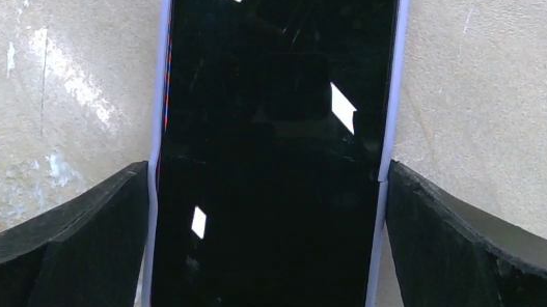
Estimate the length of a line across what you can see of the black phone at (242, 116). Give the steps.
Actual size ≈ 7.5 cm
Edge pixels: (154, 108), (393, 130)
Apparent size = √((393 − 154)² + (130 − 108)²) = 240 px
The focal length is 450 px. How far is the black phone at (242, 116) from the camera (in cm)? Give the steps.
Depth = focal length × actual size ÷ apparent size = 450 × 7.5 ÷ 240 = 14.1 cm
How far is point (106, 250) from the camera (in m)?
0.104
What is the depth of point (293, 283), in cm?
14.4
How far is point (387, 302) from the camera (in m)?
0.155
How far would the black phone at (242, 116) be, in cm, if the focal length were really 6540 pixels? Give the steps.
Depth = focal length × actual size ÷ apparent size = 6540 × 7.5 ÷ 240 = 204.4 cm
